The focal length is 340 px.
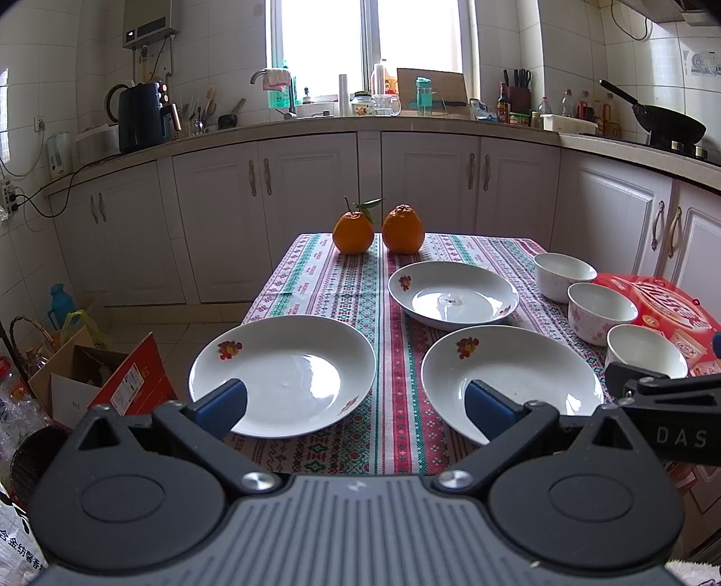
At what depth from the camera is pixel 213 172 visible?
3.807 feet

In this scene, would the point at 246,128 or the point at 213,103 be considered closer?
the point at 246,128

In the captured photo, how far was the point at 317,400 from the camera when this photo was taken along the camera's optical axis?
30.9cm

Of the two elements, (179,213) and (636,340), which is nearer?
(636,340)

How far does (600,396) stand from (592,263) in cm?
101.3

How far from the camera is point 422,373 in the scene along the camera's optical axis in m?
0.292

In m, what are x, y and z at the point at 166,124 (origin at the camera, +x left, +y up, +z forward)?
(0.823, 0.771, 1.125)

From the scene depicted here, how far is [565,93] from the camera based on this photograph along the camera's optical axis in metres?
1.137

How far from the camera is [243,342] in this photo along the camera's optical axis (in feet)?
1.199

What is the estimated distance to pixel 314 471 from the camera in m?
0.237

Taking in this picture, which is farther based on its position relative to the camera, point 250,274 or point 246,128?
point 250,274

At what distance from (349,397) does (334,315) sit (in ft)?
0.563

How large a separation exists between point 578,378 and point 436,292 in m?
0.253

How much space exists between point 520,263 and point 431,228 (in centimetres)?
71.9

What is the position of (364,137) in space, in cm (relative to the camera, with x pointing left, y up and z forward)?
(-2.6, 60.3, 111.8)

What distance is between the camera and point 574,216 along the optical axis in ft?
3.588

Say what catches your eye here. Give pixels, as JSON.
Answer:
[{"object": "cardboard box", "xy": [90, 379]}]

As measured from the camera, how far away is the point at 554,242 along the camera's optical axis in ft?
4.151
